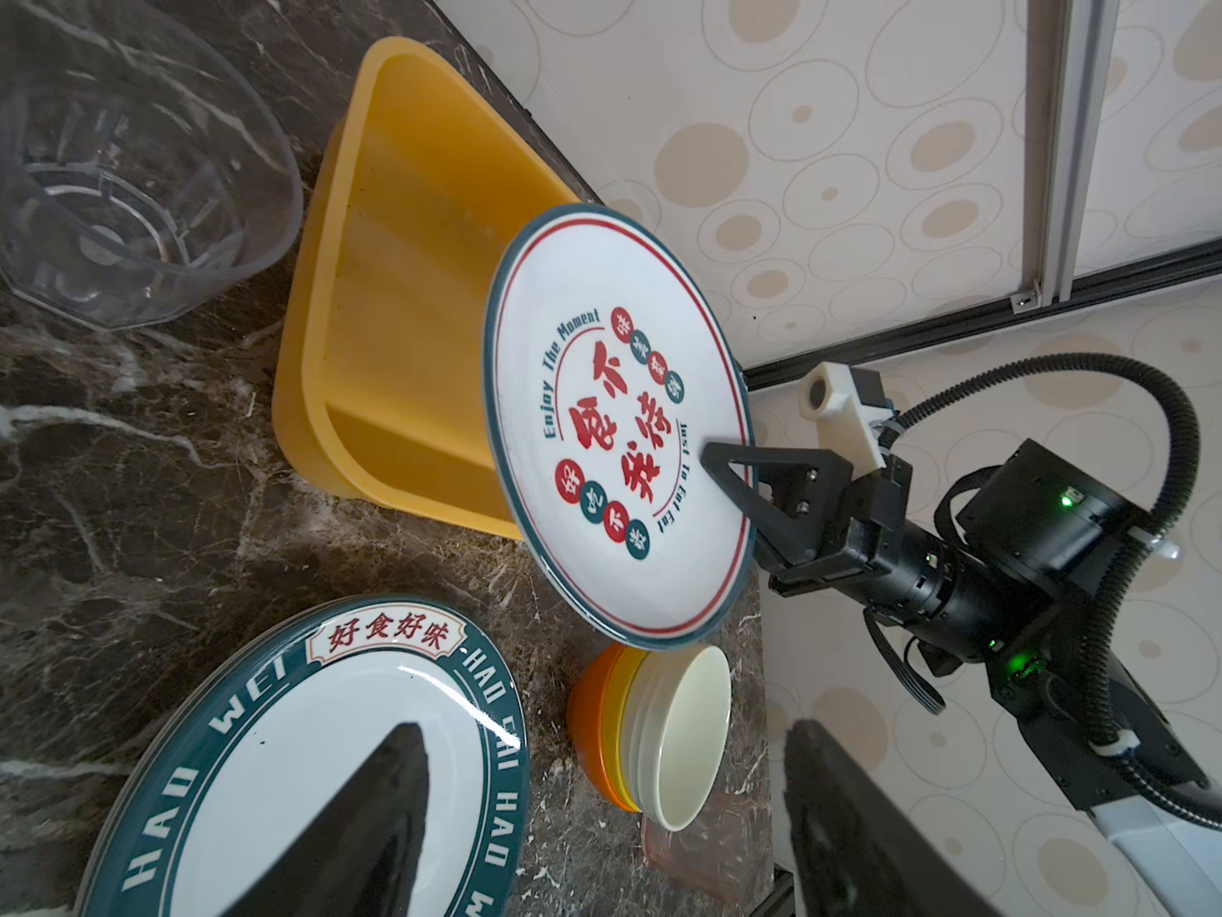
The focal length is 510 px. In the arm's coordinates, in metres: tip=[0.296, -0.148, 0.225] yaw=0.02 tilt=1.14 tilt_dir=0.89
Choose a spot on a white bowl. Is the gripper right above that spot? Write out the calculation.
White bowl: at (659, 737)
Where the gripper would land: (204, 694)
Gap right in the image ≈ 0.224 m
Gap up in the image ≈ -0.038 m
Image right, in the arm's axes = (cos(yaw), sin(yaw)) = (cos(0.02), sin(0.02)) = (1.000, 0.020)
Image up, in the arm's axes = (-sin(yaw), cos(yaw)) = (-0.020, 1.000)
Move = gap right · image right + gap up · image up = 0.224 · (1.000, 0.020) + (-0.038) · (-0.020, 1.000) = (0.225, -0.034) m
Goal = tip + move = (0.296, -0.148) + (0.225, -0.034) = (0.521, -0.182) m
Length of the move = √(0.225² + (-0.034)²) = 0.228 m
Lined up (within 0.02 m)? 0.228 ≥ 0.02, so no
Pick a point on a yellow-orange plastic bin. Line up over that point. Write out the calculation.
Yellow-orange plastic bin: at (430, 186)
Where the gripper would land: (204, 694)
Gap right in the image ≈ 0.081 m
Gap up in the image ≈ 0.294 m
Image right, in the arm's axes = (cos(yaw), sin(yaw)) = (cos(0.02), sin(0.02)) = (1.000, 0.020)
Image up, in the arm's axes = (-sin(yaw), cos(yaw)) = (-0.020, 1.000)
Move = gap right · image right + gap up · image up = 0.081 · (1.000, 0.020) + 0.294 · (-0.020, 1.000) = (0.075, 0.296) m
Goal = tip + move = (0.296, -0.148) + (0.075, 0.296) = (0.371, 0.148) m
Length of the move = √(0.075² + 0.296²) = 0.305 m
Lined up already (within 0.02 m)? 0.305 ≥ 0.02, so no
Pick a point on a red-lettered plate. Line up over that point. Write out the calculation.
Red-lettered plate: at (613, 380)
Where the gripper would land: (204, 694)
Gap right in the image ≈ 0.110 m
Gap up in the image ≈ 0.132 m
Image right, in the arm's axes = (cos(yaw), sin(yaw)) = (cos(0.02), sin(0.02)) = (1.000, 0.020)
Image up, in the arm's axes = (-sin(yaw), cos(yaw)) = (-0.020, 1.000)
Move = gap right · image right + gap up · image up = 0.110 · (1.000, 0.020) + 0.132 · (-0.020, 1.000) = (0.107, 0.134) m
Goal = tip + move = (0.296, -0.148) + (0.107, 0.134) = (0.403, -0.014) m
Length of the move = √(0.107² + 0.134²) = 0.171 m
Lined up already (within 0.02 m)? 0.171 ≥ 0.02, so no
